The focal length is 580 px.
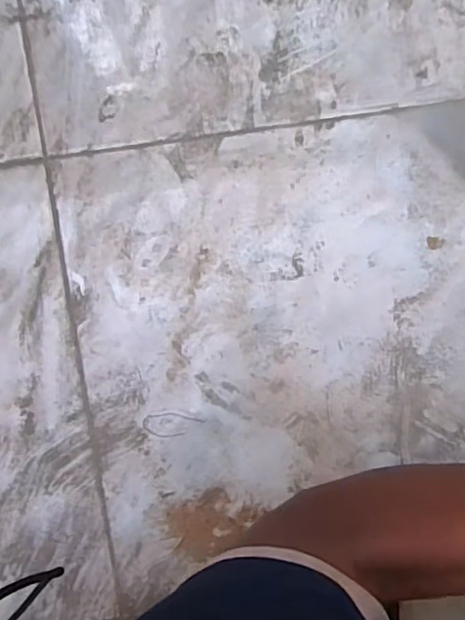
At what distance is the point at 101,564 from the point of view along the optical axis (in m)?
0.49

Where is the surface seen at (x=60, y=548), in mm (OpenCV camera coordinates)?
(-150, 210, 490)

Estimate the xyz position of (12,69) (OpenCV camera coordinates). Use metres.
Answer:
(-0.177, -0.190, 0.502)

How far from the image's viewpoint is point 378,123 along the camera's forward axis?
49.9 cm

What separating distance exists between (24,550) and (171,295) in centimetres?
25.7

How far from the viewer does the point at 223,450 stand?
1.618 ft

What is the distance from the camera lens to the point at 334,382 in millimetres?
492

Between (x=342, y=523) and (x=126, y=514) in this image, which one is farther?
(x=126, y=514)

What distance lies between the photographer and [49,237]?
1.646ft

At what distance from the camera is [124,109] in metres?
0.50

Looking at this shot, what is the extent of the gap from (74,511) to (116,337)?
15.6 centimetres

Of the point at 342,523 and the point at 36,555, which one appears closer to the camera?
the point at 342,523

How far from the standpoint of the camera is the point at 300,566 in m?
0.26

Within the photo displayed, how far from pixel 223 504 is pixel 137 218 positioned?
0.836ft

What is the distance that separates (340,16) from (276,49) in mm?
58

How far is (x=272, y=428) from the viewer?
1.616 feet

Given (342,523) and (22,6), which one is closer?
(342,523)

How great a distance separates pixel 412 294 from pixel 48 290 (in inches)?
12.17

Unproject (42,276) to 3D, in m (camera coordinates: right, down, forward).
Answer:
(-0.159, -0.024, 0.499)

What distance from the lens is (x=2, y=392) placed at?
0.50 m

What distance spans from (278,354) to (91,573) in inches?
9.96
